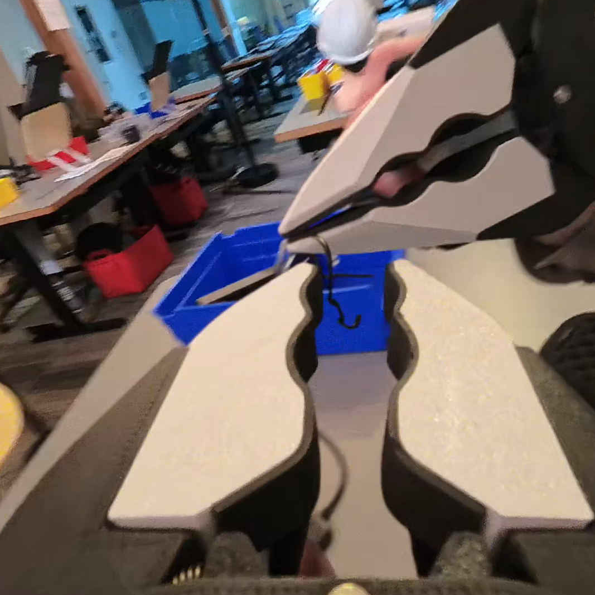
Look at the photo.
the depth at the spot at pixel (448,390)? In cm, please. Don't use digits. eight centimetres
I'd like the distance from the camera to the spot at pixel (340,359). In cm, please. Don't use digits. fifty-five centimetres
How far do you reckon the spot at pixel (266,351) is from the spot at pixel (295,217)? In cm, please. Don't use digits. five centimetres
